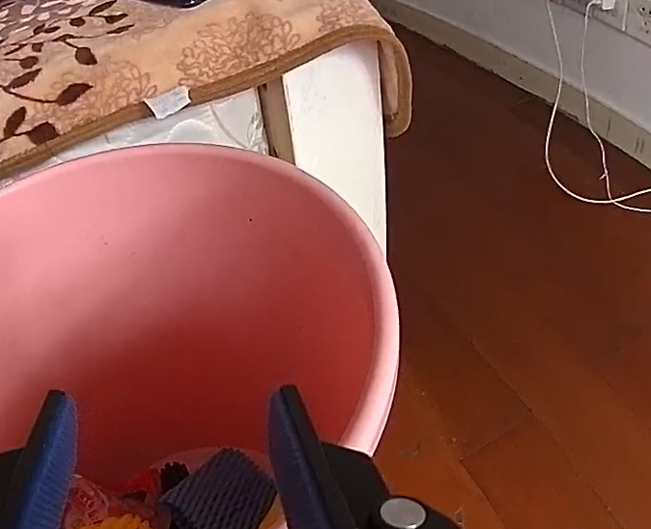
* **camera range to point (78, 398):** 321mm
* **distance from camera to the wood floor at (614, 373):** 753mm
* **point (388, 365) distance from viewpoint:** 162mm
* **measured depth of the pink bin at (141, 296):** 308mm
* **Euclidean the pink bin at (141, 296)–point (418, 73):** 1234mm
* **point (16, 429) or point (418, 73) farther away:** point (418, 73)
* **foreground pick, point (198, 488) vs point (650, 33):** point (198, 488)
* **sensor-to-point (172, 82) distance:** 427mm
